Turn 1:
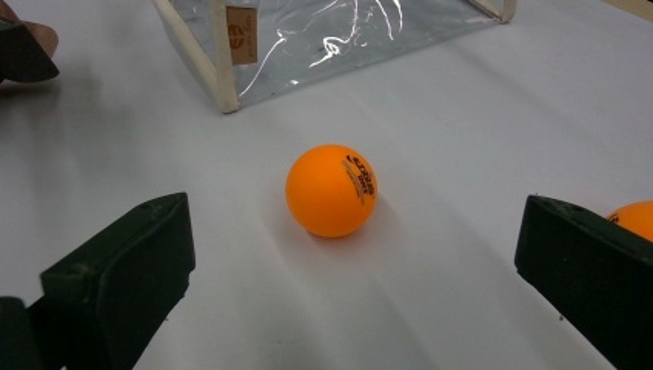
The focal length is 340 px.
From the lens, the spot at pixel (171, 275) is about 7.2 centimeters away.
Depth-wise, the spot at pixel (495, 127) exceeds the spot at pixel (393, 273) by 5.7 centimeters.
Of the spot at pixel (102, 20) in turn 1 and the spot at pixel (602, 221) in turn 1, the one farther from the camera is the spot at pixel (102, 20) in turn 1.
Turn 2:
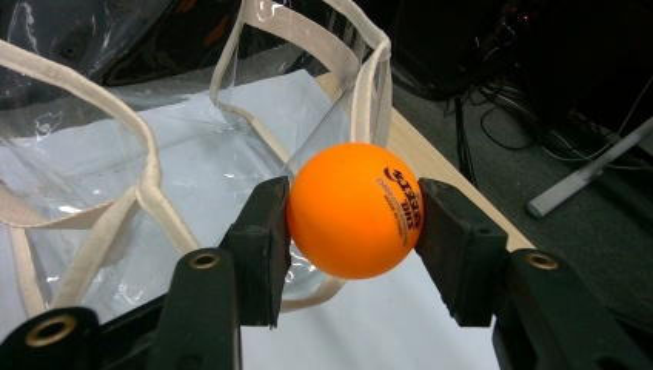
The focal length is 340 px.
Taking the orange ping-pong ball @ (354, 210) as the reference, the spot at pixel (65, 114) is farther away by 28.0 centimeters.
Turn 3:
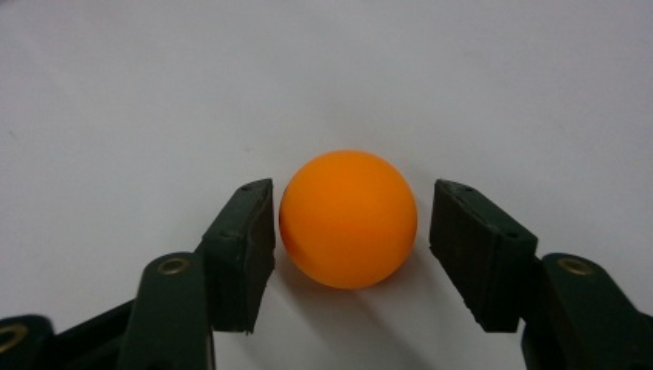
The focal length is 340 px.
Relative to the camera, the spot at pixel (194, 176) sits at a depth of 12.3 centimeters.
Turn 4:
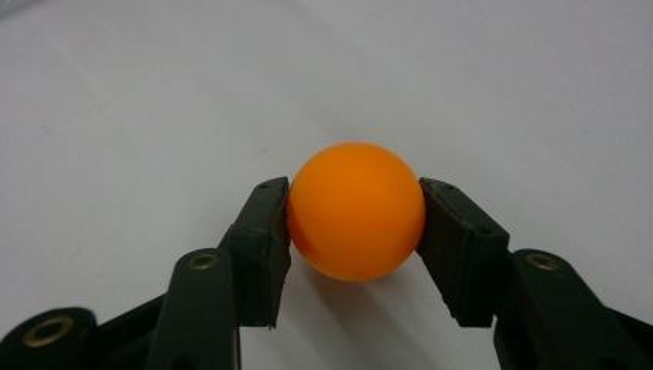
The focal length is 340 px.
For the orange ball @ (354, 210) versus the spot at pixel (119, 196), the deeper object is the spot at pixel (119, 196).
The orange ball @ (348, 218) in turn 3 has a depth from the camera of 7.8 centimeters.
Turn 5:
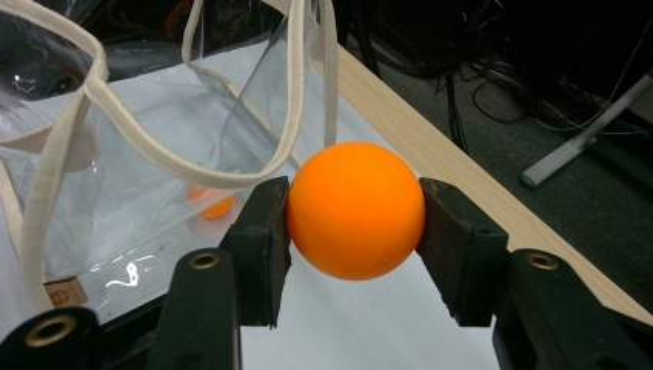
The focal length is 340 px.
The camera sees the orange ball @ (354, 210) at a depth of 8.0 centimeters.
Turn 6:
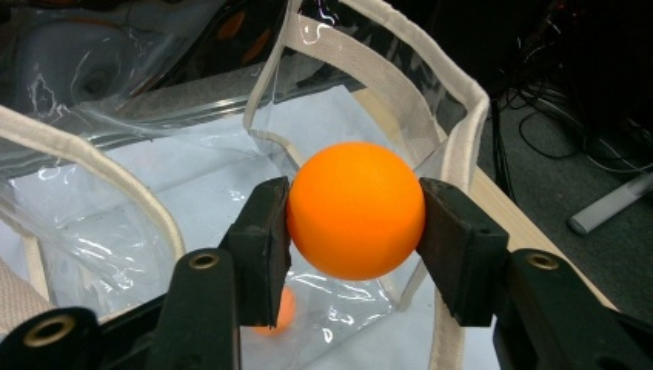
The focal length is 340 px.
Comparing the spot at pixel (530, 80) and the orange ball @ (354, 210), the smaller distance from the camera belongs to the orange ball @ (354, 210).
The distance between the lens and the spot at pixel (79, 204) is 29.9 centimeters.
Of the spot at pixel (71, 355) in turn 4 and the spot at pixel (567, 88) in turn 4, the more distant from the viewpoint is the spot at pixel (567, 88) in turn 4.
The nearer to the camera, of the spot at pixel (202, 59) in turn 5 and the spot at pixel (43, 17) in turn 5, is the spot at pixel (43, 17) in turn 5.
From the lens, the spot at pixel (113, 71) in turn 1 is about 23.4 centimeters away.
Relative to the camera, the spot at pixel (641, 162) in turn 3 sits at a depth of 13.0 centimeters.
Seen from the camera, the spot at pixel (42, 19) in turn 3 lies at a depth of 15.1 centimeters.
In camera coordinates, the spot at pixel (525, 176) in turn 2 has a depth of 135.7 centimeters.
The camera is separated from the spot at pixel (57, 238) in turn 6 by 27.8 centimeters.
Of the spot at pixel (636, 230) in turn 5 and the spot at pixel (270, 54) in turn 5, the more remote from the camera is the spot at pixel (636, 230) in turn 5.
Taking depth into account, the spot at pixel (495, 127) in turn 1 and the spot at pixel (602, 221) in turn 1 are 14.2 centimeters apart.
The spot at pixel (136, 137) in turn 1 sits 19.4 centimeters from the camera.
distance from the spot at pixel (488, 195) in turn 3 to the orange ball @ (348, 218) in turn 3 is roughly 7.1 centimeters
